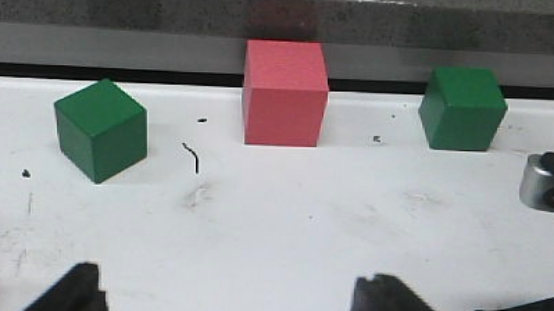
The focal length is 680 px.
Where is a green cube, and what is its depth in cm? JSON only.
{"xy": [100, 122], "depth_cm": 47.7}
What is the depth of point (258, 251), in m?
0.471
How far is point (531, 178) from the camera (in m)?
0.343
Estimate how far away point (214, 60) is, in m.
0.581
